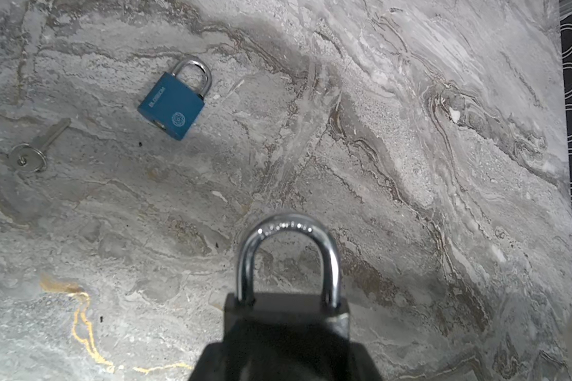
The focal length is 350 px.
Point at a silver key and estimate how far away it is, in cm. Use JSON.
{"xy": [25, 157], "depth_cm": 22.4}
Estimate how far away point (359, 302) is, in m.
0.336
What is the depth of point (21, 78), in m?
0.230
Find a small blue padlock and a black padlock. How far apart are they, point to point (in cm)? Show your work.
Small blue padlock: pixel (170, 105), depth ≈ 26.0 cm
Black padlock: pixel (283, 331), depth ≈ 8.4 cm
Offset across the image ≈ 11.8 cm
Depth offset = 26.0 − 8.4 = 17.6 cm
Straight-line distance = √(offset across the image² + depth offset²) = √(11.8² + 17.6²) = 21.2 cm
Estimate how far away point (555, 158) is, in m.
0.562
